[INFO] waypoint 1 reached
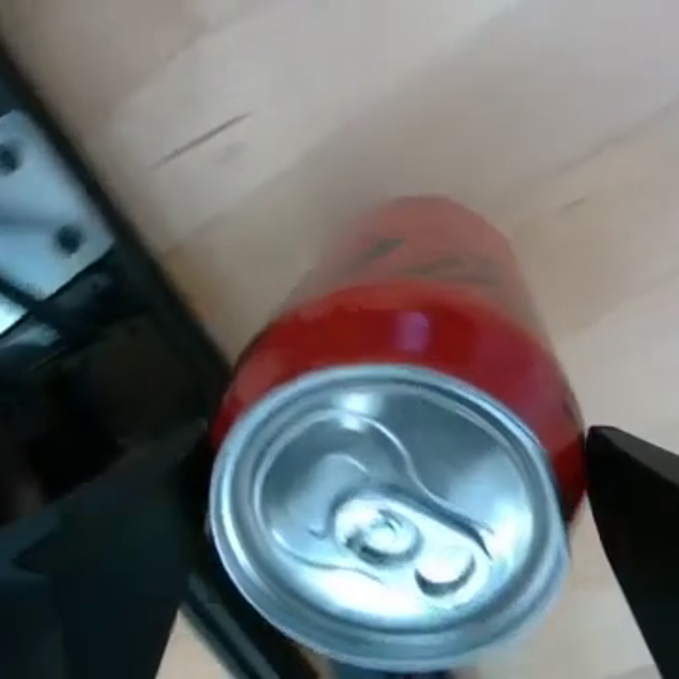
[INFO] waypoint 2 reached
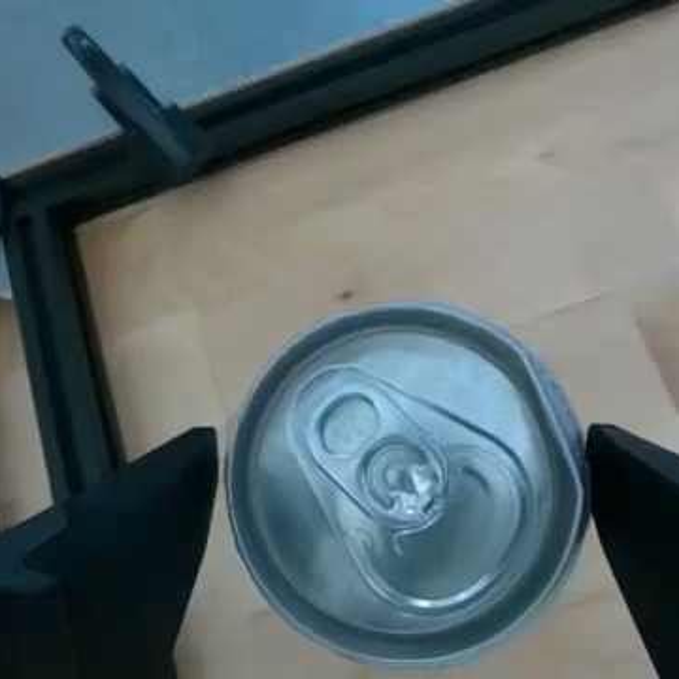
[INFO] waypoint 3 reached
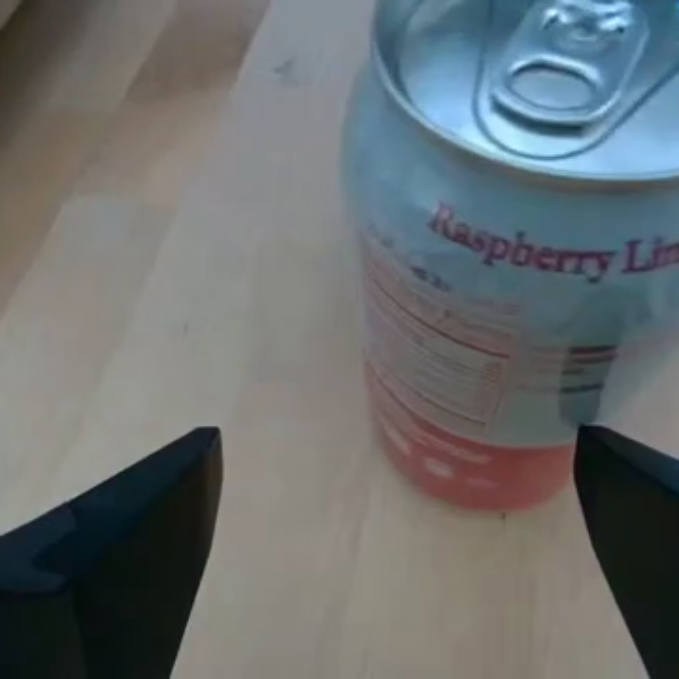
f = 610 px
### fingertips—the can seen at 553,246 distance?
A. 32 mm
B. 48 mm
B

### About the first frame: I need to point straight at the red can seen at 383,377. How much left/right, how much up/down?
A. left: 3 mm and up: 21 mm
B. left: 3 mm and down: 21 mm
A

